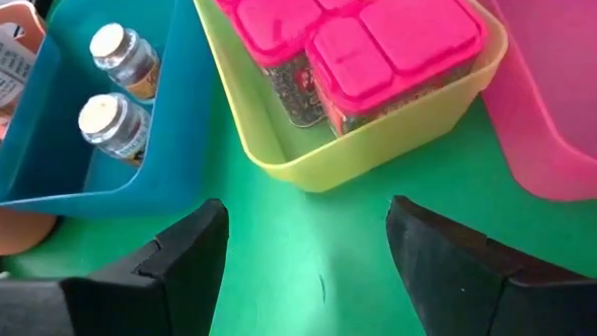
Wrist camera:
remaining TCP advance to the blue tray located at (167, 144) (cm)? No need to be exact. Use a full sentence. For the fingertips to be even with the blue tray located at (167, 144), the arm must advance 9 centimeters.
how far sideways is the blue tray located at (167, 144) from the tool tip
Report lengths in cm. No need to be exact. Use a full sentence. The sideways correction needed to align the end effector with the blue tray located at (167, 144) is 7 centimeters left.
